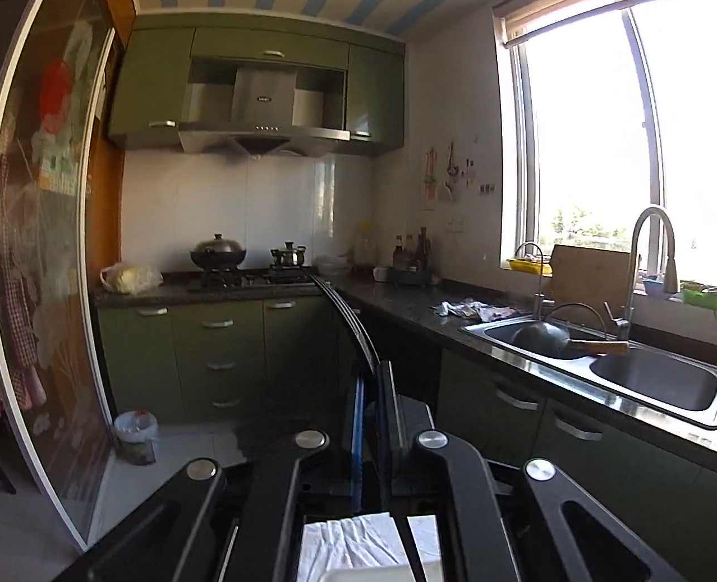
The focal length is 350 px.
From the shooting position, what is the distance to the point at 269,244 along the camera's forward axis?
2.186 meters

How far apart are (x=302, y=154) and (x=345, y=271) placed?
0.845 metres

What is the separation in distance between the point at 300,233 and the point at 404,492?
227.7cm

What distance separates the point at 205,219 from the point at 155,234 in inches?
13.64

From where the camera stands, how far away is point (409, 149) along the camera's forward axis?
6.720ft

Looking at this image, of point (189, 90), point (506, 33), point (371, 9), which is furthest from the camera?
point (189, 90)

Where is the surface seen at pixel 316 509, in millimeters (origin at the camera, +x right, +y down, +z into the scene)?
(-10, 50, 68)

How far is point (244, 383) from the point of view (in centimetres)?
172.0

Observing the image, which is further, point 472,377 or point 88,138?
point 88,138

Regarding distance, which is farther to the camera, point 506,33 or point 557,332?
point 506,33

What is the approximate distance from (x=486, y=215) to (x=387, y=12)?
1373mm

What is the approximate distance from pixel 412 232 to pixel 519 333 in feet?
3.879

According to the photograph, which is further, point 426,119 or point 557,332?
point 426,119

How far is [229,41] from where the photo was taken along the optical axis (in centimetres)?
148.5

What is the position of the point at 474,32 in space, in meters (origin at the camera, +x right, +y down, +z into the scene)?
(0.628, -1.425, 1.433)

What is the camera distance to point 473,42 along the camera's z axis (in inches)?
57.26

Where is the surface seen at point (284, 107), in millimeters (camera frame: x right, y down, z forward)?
(-434, -1060, 1775)

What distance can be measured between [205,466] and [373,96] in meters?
2.221

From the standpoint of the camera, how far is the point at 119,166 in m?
1.673

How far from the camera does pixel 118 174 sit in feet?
5.485

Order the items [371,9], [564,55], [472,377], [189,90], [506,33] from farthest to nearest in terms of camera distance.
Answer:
[189,90], [371,9], [506,33], [564,55], [472,377]

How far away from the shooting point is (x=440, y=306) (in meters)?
1.254

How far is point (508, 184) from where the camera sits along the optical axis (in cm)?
145.9
